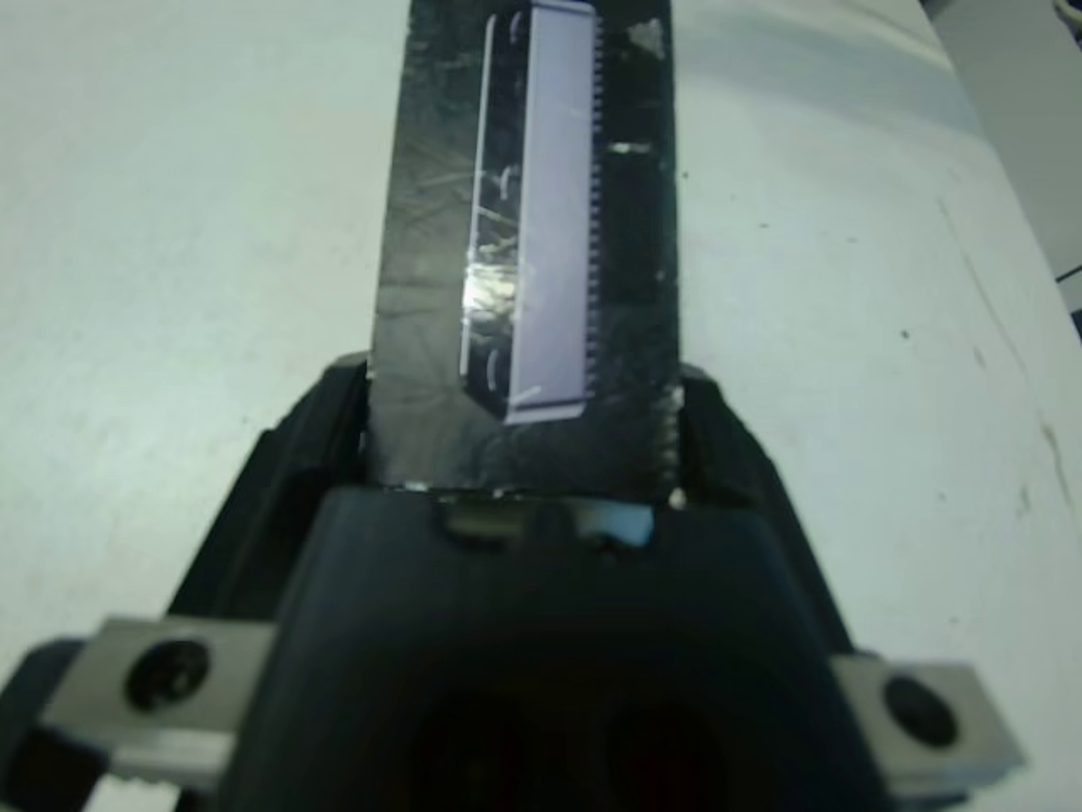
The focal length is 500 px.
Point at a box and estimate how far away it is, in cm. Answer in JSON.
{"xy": [524, 364], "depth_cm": 9.0}
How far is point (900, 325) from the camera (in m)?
0.166
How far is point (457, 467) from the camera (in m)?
0.085
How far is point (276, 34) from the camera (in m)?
0.144
